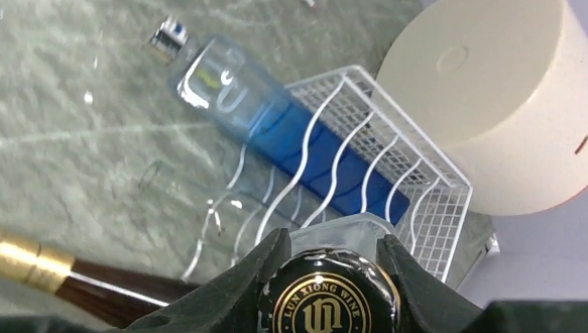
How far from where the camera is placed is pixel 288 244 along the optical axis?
143 millimetres

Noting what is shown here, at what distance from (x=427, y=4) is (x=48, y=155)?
532 millimetres

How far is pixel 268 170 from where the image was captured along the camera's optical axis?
475 millimetres

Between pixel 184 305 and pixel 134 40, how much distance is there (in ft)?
1.18

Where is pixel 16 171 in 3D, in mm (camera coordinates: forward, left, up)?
(348, 200, -4)

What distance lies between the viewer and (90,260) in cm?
34.4

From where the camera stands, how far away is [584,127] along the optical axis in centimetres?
40.6

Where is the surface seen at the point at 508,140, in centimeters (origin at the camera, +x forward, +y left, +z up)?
(38.8, -20.1, 2.5)

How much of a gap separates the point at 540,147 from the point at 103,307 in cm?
40.2

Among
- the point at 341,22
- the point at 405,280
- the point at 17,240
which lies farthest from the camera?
the point at 341,22

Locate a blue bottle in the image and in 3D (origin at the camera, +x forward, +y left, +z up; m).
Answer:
[279, 133], at (0.398, 0.011, 0.029)

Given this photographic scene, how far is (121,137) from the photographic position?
392 mm

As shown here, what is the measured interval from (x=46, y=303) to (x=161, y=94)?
0.629 feet

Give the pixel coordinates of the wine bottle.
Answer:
(329, 324)

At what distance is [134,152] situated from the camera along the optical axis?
1.303ft

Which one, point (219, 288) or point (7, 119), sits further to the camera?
point (7, 119)

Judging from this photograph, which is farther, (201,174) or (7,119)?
(201,174)

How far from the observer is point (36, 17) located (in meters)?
0.36

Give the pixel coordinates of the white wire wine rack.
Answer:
[424,212]

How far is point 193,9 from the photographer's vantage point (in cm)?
43.3
